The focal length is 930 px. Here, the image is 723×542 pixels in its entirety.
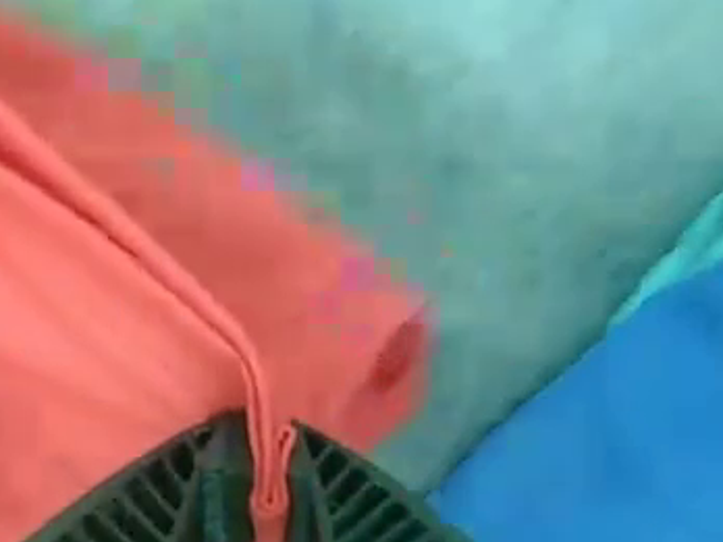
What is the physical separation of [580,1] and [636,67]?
0.025 m

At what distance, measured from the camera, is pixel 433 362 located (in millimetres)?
269

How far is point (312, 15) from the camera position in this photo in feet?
0.827

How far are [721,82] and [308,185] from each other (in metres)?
0.124

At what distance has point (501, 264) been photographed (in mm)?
270

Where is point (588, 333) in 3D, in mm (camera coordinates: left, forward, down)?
(-67, 278, 18)

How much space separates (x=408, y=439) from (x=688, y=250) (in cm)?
9.5

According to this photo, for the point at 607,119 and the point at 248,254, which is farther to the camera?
the point at 607,119

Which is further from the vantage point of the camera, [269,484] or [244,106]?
[244,106]

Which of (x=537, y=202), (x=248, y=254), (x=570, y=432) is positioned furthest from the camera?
(x=537, y=202)

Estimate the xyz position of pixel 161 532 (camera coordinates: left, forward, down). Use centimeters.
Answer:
(2.4, 10.9, 3.1)

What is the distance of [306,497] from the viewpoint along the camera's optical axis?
0.119m

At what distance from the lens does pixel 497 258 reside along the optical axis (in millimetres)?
270

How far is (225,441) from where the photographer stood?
0.419 ft

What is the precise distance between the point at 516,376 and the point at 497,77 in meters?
0.086

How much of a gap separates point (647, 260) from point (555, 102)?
2.14 inches

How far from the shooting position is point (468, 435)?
27.3 centimetres

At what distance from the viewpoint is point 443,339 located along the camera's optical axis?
0.882ft

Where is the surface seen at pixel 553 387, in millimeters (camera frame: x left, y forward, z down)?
(-51, 249, 31)

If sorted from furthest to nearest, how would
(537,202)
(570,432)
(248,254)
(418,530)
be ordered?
(537,202) → (570,432) → (248,254) → (418,530)

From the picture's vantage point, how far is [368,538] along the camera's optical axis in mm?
108

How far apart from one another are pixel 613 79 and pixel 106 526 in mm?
212
